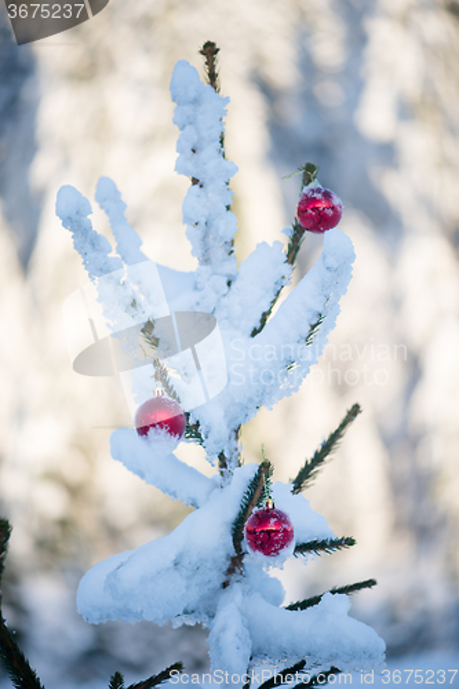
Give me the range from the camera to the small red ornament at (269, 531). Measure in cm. 51.5 cm
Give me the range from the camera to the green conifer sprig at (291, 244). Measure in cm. 64.9 cm
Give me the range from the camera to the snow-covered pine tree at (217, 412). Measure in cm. 57.8 cm
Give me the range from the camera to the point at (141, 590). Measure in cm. 50.0 cm
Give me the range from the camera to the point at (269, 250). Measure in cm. 60.2 cm
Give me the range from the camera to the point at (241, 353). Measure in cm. 58.2 cm
